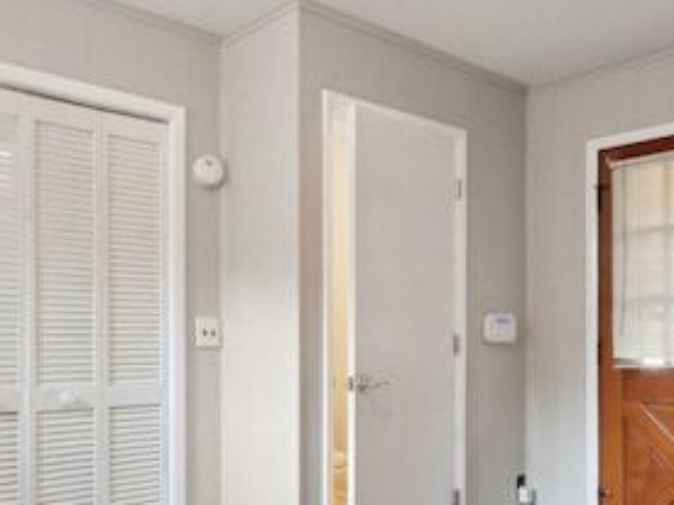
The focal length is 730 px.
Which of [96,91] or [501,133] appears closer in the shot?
[96,91]

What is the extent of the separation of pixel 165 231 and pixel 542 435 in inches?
90.2

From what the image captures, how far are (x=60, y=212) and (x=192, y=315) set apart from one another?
71 cm

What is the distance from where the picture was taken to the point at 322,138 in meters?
3.10

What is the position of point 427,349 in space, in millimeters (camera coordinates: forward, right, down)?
(3440, 414, 467)

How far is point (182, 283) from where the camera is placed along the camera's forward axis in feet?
10.2

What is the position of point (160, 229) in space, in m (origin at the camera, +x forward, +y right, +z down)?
(3.10, -0.77, -0.09)

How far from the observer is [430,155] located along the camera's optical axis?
3.58 metres

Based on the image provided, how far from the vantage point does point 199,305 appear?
125 inches

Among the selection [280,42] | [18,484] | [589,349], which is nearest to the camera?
[18,484]

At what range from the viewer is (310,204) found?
3038mm

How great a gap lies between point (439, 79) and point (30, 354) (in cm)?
230

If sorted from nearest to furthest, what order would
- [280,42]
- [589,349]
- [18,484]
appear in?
[18,484]
[280,42]
[589,349]

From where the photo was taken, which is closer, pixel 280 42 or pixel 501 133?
pixel 280 42

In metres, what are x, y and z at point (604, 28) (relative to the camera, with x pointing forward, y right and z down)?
(3.46, 1.15, -0.96)

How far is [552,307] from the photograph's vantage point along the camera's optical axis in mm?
4005

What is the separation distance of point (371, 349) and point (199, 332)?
0.76m

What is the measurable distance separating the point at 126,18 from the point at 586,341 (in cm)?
270

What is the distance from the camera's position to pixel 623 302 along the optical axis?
12.3ft

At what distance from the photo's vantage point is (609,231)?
384 cm

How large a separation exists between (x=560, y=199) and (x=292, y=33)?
1.79 meters

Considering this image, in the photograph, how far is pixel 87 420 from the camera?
109 inches

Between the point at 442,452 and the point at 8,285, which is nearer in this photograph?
the point at 8,285
